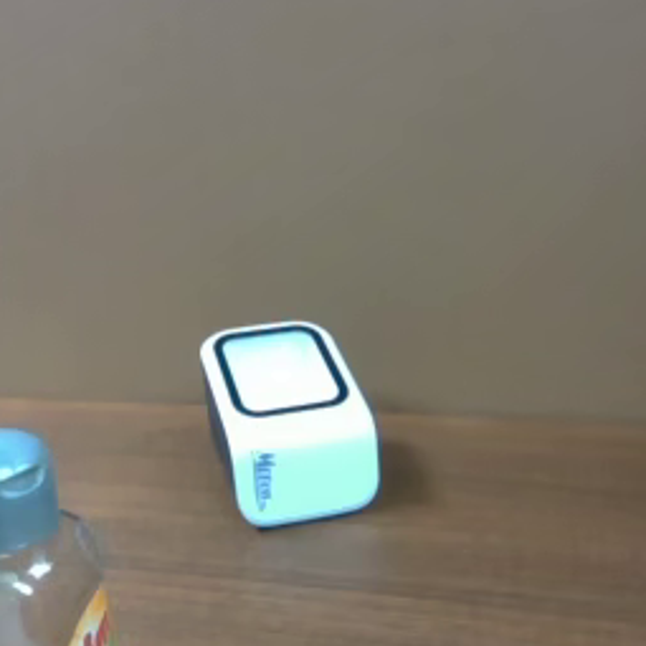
If the image were rotated 180 degrees, which side would the bottle at (x=24, y=606) be on, left or right?
Answer:
Right.
Seen from the camera, in which direction would pushing the white barcode scanner sideways never bring it nearer to the bottle at (x=24, y=606): left or right?
Answer:
Right.
In a Cartesian frame with y pointing up over the image, would subtracting the y of the white barcode scanner from the y of the bottle at (x=24, y=606) give a negative or positive number?
Answer:
Negative.
In a depth map where nearer surfaces are rendered brighter, which of the bottle at (x=24, y=606) or the white barcode scanner would appear darker?
Answer:
The white barcode scanner.
